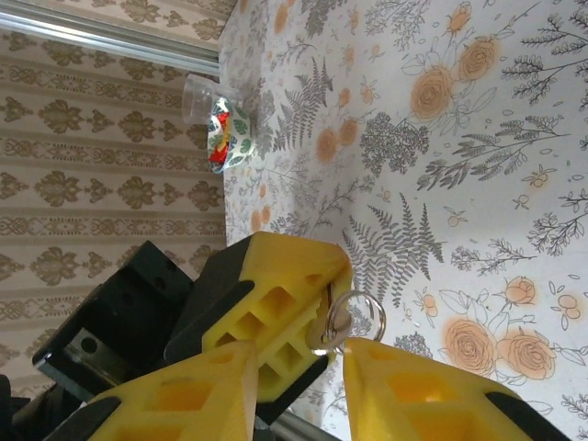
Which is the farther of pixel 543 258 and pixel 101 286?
pixel 543 258

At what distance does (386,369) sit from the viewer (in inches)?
2.84

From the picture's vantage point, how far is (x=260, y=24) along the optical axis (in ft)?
1.91

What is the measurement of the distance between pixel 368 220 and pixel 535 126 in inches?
6.36

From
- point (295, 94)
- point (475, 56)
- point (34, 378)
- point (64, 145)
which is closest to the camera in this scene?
point (475, 56)

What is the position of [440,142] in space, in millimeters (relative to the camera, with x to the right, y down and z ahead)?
(112, -60, 277)

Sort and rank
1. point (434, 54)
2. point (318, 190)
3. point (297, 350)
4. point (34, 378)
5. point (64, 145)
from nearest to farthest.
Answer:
point (297, 350) < point (434, 54) < point (318, 190) < point (34, 378) < point (64, 145)

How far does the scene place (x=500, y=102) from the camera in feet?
0.78

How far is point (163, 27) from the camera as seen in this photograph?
2.427 ft

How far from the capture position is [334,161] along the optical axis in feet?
1.30

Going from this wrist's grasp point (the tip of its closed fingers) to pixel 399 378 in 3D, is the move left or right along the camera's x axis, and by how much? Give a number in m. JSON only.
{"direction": "right", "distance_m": 0.019}

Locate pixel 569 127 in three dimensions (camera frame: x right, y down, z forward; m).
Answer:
(0.155, -0.053, 0.202)

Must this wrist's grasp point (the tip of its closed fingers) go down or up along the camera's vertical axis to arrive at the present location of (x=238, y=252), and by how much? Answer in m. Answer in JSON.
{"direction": "up", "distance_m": 0.023}

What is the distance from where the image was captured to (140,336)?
0.480 ft

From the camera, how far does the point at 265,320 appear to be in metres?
0.13

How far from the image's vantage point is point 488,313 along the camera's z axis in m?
0.24

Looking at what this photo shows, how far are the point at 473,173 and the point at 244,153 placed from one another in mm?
385

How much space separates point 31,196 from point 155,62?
37.8cm

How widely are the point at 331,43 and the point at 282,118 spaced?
0.13 m

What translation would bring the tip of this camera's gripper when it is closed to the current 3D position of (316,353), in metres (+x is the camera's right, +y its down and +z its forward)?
(0.006, 0.013, 0.037)

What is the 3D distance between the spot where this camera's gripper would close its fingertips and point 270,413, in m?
0.06

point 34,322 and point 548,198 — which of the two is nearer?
point 548,198

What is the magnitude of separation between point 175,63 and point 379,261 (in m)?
0.70

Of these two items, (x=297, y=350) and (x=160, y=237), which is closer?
(x=297, y=350)

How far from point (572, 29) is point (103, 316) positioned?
11.07 inches

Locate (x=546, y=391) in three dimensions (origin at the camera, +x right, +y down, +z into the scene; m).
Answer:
(0.147, 0.101, 0.209)

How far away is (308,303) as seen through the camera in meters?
0.13
